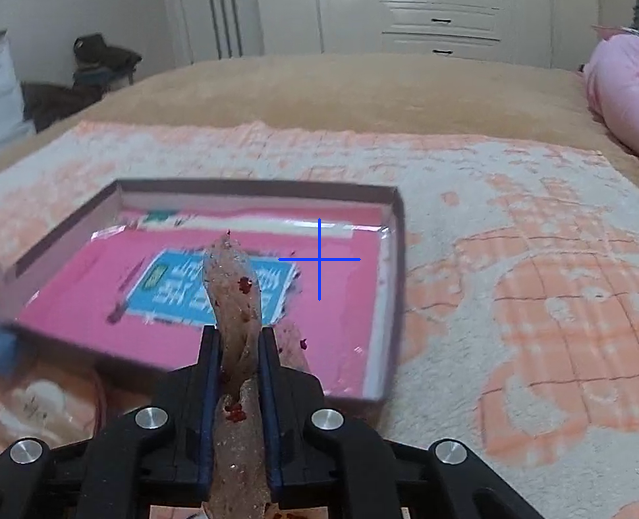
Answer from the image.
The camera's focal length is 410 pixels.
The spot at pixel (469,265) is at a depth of 31.9 cm.
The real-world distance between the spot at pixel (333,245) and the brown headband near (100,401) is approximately 22.6 cm.
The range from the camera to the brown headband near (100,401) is 18.3 cm.
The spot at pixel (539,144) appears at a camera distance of 57.9 cm.
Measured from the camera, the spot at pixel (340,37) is 236.2 cm away.
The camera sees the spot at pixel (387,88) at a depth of 91.4 cm.
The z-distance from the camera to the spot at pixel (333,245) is 35.0 cm.
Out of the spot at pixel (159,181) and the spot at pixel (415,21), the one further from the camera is the spot at pixel (415,21).
